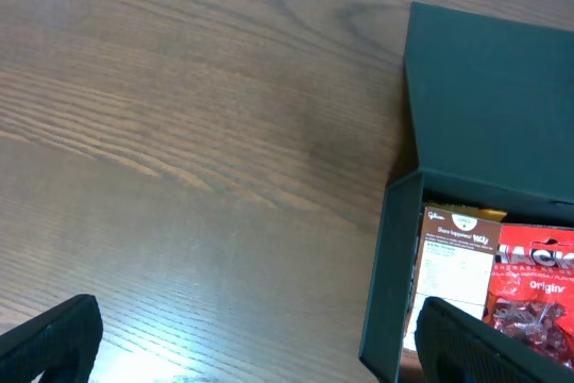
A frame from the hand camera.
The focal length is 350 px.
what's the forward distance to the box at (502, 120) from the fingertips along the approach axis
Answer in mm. 278 mm
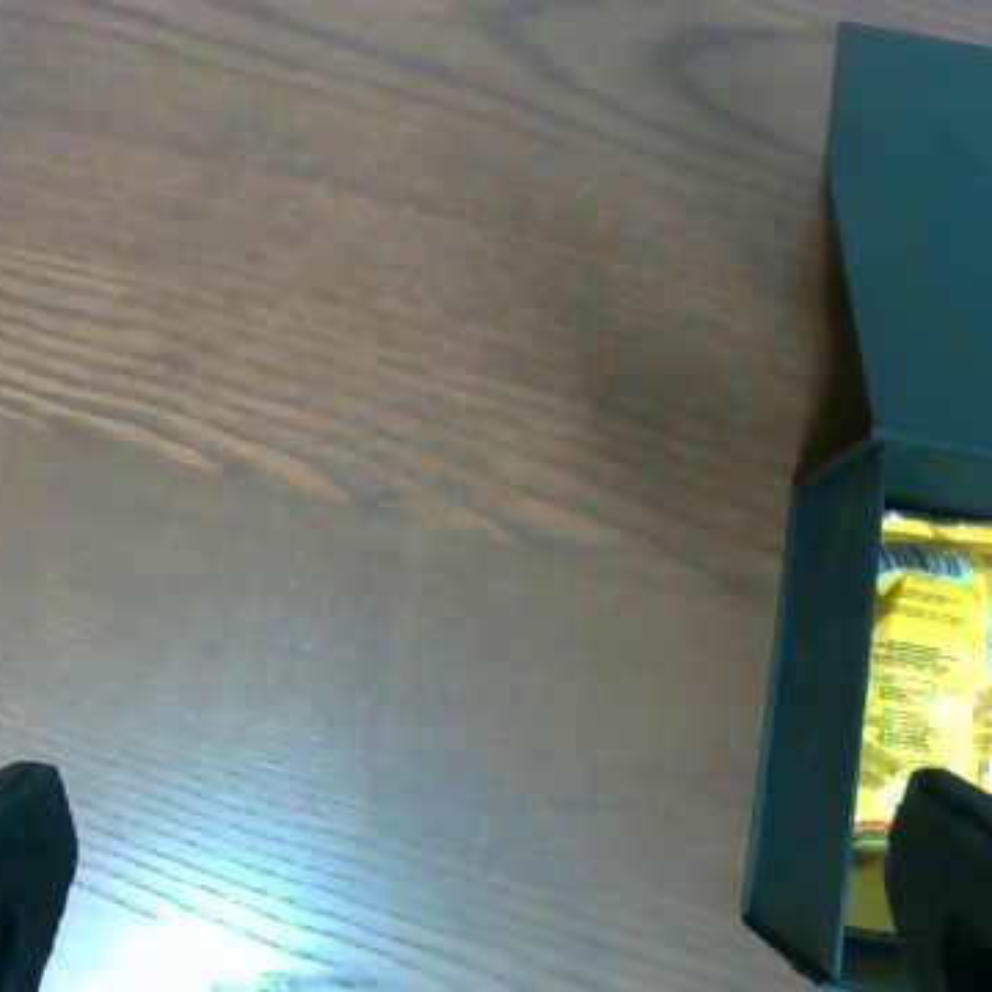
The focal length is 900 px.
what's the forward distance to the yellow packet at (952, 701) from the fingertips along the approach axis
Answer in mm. 195 mm
